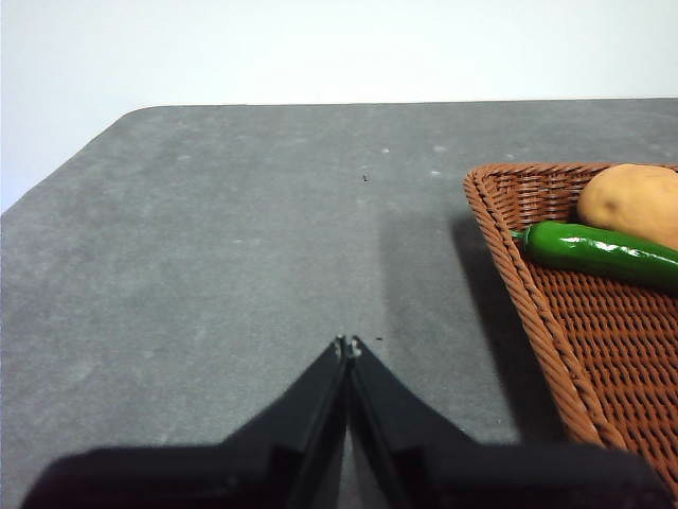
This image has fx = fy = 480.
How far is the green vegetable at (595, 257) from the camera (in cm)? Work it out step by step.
Physical span ≈ 3.0 cm
Edge pixels: (592, 272), (601, 230)
Span in pixels = √((601 − 592)² + (272 − 230)²) = 43 px
Depth = focal length × physical span ÷ span in pixels = 480 × 3.0 ÷ 43 = 33.5 cm
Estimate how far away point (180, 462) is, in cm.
5.4
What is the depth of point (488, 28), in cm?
70.1
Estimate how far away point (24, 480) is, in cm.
23.0
